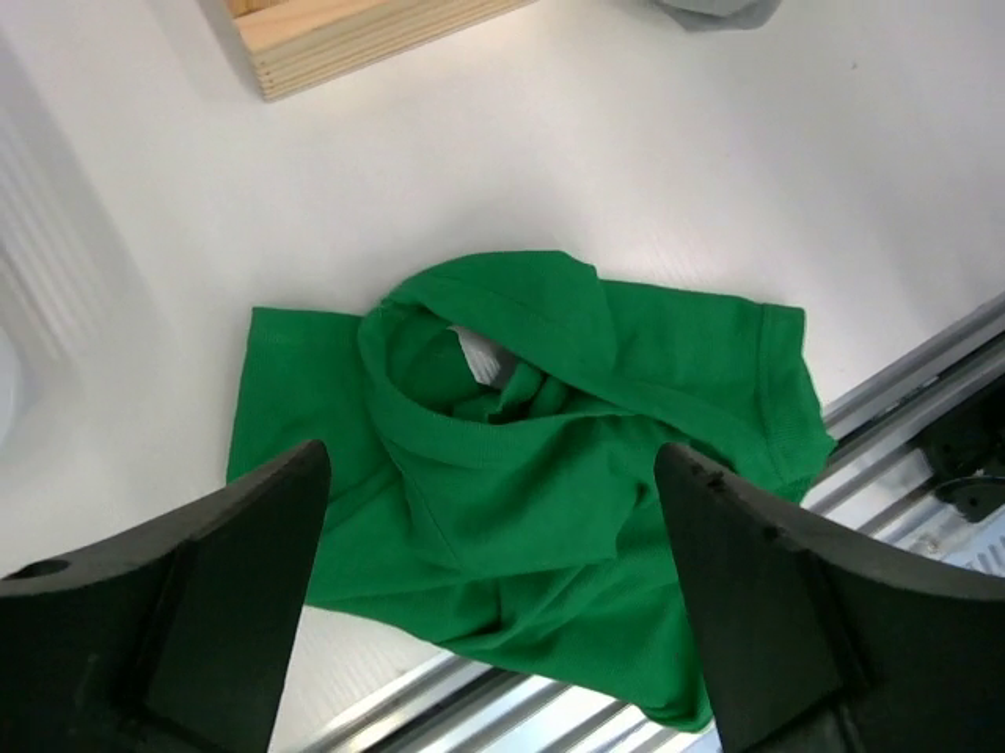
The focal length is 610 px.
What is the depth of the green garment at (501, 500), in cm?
31.5
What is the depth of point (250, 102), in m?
0.328
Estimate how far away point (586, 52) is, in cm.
36.9
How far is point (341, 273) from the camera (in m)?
0.331
